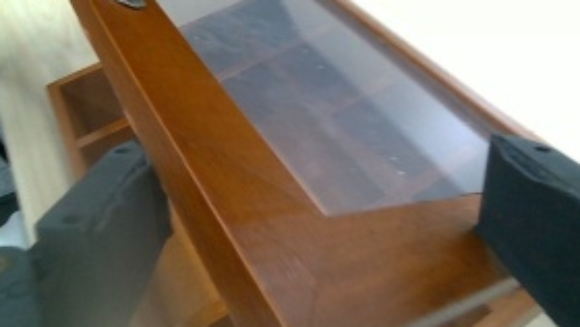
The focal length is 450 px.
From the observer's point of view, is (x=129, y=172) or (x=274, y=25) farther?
(x=274, y=25)

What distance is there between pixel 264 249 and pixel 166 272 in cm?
19.4

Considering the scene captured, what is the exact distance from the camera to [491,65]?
330 millimetres

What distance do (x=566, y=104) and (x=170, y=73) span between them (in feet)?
0.960

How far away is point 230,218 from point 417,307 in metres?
0.034

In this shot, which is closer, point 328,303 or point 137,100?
point 328,303

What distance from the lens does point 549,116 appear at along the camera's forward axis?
0.295 meters

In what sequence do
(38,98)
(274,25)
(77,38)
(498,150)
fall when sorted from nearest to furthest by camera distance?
(498,150) → (274,25) → (38,98) → (77,38)

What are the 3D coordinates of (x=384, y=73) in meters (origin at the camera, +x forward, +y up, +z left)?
(0.248, 0.050, -0.052)

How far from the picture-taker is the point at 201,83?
10.1 centimetres

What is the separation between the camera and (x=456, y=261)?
0.290 feet

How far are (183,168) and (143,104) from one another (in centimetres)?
1.9

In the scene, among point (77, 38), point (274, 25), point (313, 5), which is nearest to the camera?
point (274, 25)

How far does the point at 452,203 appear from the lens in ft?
0.352

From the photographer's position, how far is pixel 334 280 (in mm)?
72

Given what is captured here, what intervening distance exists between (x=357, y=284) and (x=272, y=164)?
0.028 metres

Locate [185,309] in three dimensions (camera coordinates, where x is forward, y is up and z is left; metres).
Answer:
(0.237, -0.075, 0.054)

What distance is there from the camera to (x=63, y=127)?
26.8cm

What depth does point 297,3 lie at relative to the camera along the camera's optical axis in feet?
0.917

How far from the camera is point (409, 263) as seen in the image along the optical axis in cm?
8.3

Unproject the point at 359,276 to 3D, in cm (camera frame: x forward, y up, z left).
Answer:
(7.5, -1.8, -1.1)

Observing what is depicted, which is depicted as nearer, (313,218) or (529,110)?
(313,218)

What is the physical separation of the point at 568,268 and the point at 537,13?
356 mm
